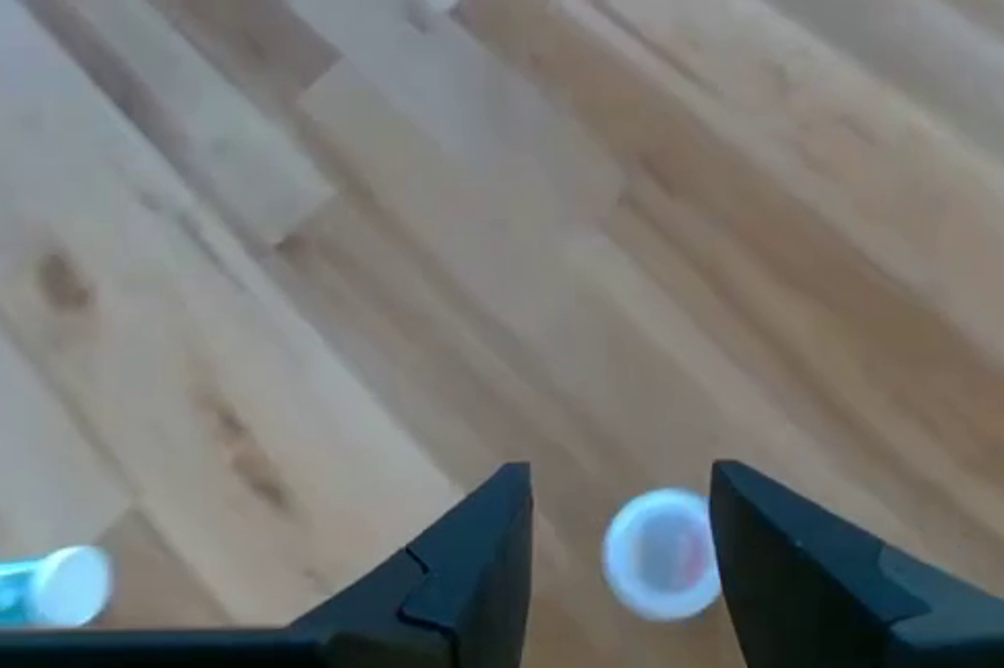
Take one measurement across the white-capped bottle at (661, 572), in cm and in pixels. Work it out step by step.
Physical size ~ 3.2 cm
Edges: (650, 492), (668, 621)
Size in the image = sqrt((668 - 650)**2 + (621 - 492)**2) = 130 px
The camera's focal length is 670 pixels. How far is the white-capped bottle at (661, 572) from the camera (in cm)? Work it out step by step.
Depth = focal length * physical size / size in the image = 670 * 3.2 / 130 = 16.5 cm
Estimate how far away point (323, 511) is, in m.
0.244
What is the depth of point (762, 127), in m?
0.264
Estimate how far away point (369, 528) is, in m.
0.241
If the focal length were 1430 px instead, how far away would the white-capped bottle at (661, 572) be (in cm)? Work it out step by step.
Depth = focal length * physical size / size in the image = 1430 * 3.2 / 130 = 35.2 cm
